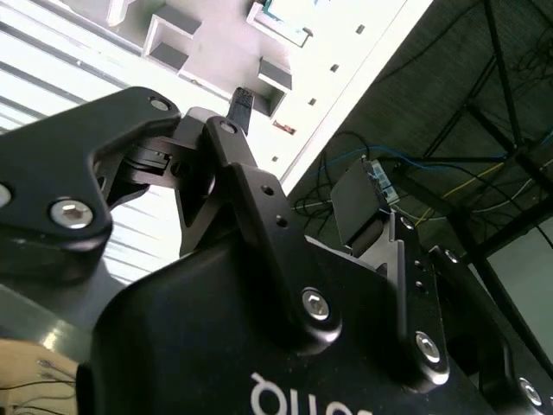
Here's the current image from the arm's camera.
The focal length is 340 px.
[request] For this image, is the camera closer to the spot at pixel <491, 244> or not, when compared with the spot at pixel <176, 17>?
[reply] Nope
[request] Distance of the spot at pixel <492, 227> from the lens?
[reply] 1572 millimetres
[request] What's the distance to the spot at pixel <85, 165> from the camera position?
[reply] 71 millimetres
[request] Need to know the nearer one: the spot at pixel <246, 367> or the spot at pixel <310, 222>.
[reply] The spot at pixel <246, 367>
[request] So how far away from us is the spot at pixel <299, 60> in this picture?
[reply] 324 millimetres
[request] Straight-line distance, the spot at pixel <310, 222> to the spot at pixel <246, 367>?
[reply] 1565 millimetres
